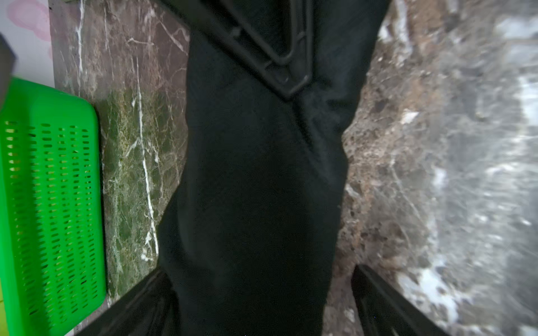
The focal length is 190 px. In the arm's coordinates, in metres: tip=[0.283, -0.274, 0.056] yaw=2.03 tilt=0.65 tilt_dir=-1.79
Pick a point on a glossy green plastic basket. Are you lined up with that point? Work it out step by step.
Glossy green plastic basket: at (51, 228)
Going straight down, the gripper lands at: (297, 237)
Gap right in the image ≈ -0.286 m
Gap up in the image ≈ -0.027 m, after correcting for the viewing angle (in raw pixels, the point is above the landing spot)
Image right, in the arm's axes = (cos(yaw), sin(yaw)) = (cos(2.03), sin(2.03)) = (-0.443, 0.896)
Image up, in the arm's axes = (-sin(yaw), cos(yaw)) = (-0.896, -0.443)
Move = gap right × image right + gap up × image up = -0.286 × (-0.443, 0.896) + (-0.027) × (-0.896, -0.443) = (0.151, -0.244) m
New position = tip + move = (0.283, -0.274) + (0.151, -0.244) = (0.434, -0.518) m
Length of the move = √(0.151² + (-0.244)²) = 0.287 m
Lined up (within 0.02 m)? 0.287 ≥ 0.02, so no
